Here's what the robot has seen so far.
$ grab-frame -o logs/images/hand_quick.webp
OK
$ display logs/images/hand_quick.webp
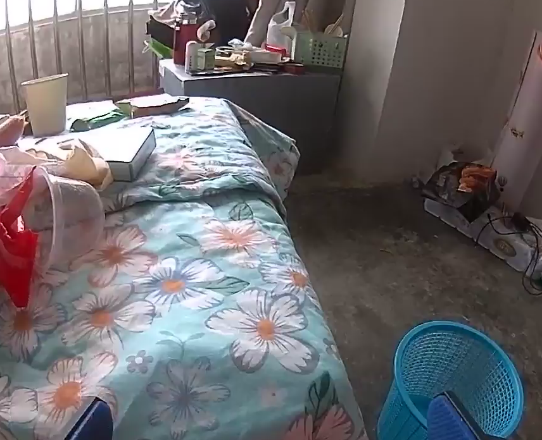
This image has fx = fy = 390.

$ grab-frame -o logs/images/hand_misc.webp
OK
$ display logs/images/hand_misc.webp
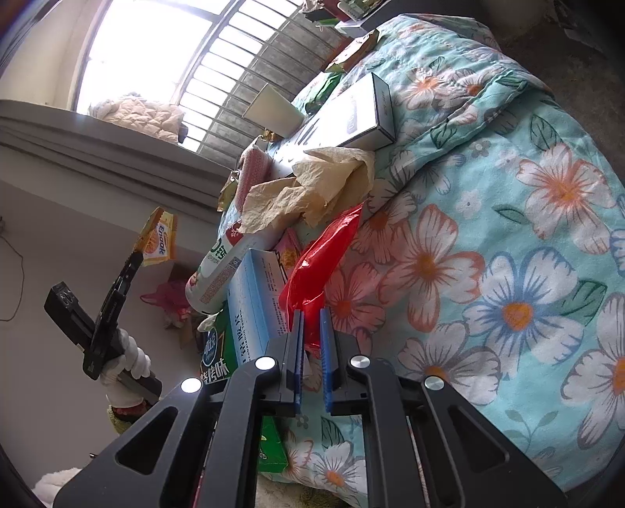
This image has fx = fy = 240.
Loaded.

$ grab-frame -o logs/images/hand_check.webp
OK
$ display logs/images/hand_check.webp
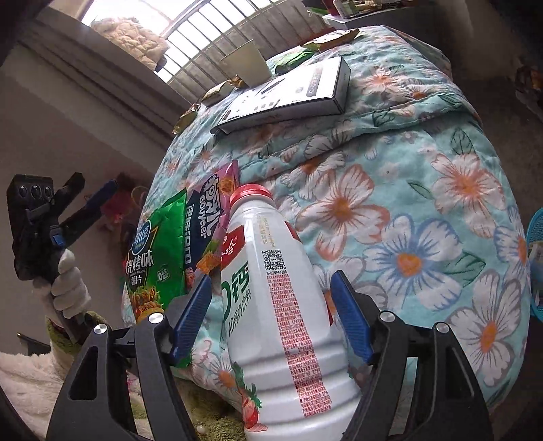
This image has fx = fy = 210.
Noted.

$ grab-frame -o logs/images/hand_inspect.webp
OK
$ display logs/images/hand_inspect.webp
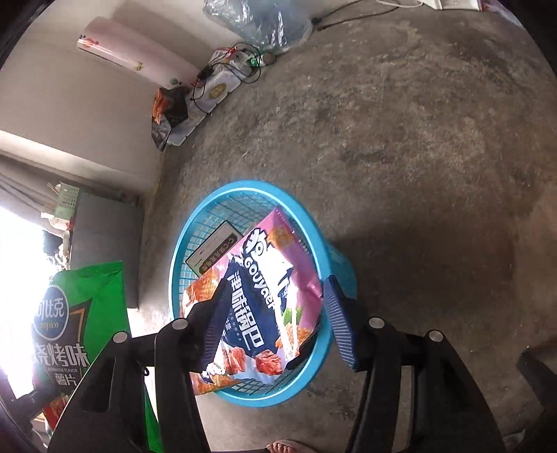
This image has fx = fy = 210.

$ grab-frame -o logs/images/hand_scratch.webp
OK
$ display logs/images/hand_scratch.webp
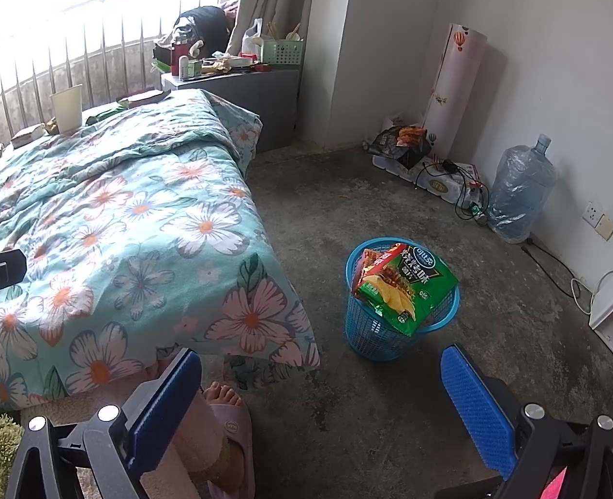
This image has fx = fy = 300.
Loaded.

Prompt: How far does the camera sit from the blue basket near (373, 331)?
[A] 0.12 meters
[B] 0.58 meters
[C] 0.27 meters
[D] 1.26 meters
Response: [B] 0.58 meters

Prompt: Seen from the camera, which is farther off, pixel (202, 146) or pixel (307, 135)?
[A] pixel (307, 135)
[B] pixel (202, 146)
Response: [A] pixel (307, 135)

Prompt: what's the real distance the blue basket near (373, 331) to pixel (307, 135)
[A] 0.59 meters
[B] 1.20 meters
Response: [B] 1.20 meters

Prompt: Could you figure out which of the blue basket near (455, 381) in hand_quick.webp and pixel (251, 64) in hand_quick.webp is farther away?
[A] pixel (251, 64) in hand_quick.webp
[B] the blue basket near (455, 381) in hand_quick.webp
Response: [A] pixel (251, 64) in hand_quick.webp

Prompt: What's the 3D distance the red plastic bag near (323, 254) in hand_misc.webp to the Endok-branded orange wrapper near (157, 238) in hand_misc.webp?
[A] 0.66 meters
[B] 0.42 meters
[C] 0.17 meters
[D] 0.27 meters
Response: [D] 0.27 meters

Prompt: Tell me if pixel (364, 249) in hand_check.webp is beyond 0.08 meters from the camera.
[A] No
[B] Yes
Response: [B] Yes

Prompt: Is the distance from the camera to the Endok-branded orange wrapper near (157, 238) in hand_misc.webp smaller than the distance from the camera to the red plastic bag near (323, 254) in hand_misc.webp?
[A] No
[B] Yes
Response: [A] No

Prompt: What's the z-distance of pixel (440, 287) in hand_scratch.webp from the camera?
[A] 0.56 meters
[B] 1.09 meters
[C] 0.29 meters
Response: [A] 0.56 meters

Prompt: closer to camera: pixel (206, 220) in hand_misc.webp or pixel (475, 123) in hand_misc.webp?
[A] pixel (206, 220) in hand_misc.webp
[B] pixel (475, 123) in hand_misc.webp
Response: [B] pixel (475, 123) in hand_misc.webp

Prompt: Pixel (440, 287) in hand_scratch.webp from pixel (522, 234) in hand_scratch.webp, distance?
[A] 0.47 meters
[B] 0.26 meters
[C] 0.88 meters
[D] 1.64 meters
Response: [C] 0.88 meters

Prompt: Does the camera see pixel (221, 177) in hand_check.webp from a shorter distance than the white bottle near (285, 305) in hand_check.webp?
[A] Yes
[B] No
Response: [B] No

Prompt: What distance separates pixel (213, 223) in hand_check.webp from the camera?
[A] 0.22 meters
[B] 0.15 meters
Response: [A] 0.22 meters

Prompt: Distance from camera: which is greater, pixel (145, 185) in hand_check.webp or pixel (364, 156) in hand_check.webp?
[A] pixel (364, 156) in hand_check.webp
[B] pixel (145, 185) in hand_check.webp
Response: [B] pixel (145, 185) in hand_check.webp

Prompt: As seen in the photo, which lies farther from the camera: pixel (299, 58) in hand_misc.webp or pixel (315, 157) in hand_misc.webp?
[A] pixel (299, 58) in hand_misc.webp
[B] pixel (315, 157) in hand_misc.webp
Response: [A] pixel (299, 58) in hand_misc.webp

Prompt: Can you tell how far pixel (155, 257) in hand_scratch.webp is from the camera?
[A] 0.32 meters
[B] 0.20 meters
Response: [B] 0.20 meters

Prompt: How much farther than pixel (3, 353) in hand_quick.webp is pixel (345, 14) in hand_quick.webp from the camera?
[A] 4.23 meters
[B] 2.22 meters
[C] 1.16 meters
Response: [C] 1.16 meters

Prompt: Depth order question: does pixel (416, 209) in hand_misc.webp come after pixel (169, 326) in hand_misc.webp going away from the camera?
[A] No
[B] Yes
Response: [A] No

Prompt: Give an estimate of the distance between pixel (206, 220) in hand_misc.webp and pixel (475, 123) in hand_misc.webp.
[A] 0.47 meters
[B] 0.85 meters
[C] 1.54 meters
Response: [C] 1.54 meters

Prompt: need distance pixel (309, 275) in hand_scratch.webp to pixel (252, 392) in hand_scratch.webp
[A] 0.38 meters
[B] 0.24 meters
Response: [A] 0.38 meters

